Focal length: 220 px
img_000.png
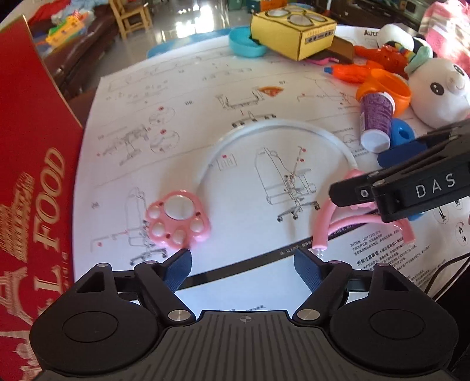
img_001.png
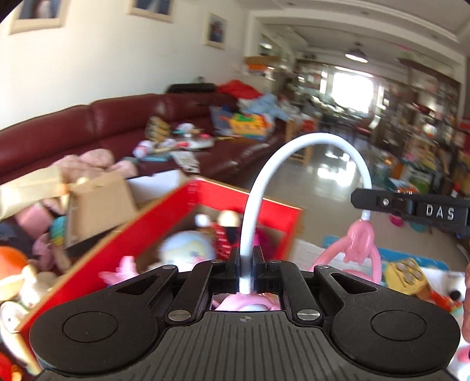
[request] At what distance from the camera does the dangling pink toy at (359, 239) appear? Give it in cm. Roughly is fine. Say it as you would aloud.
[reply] Nineteen centimetres
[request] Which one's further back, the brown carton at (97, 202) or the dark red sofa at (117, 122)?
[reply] The dark red sofa
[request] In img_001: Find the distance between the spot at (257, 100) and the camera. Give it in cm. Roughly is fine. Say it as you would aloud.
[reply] Two hundred fifty-nine centimetres
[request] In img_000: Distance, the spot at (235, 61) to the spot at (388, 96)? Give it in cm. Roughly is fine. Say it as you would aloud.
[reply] Twenty-four centimetres
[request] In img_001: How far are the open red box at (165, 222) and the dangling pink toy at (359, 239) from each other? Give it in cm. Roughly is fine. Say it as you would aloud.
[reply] Thirty-six centimetres
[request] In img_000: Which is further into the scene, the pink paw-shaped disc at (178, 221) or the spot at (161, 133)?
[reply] The spot at (161, 133)
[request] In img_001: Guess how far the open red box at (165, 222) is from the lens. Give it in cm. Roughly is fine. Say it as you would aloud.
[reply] Forty-two centimetres
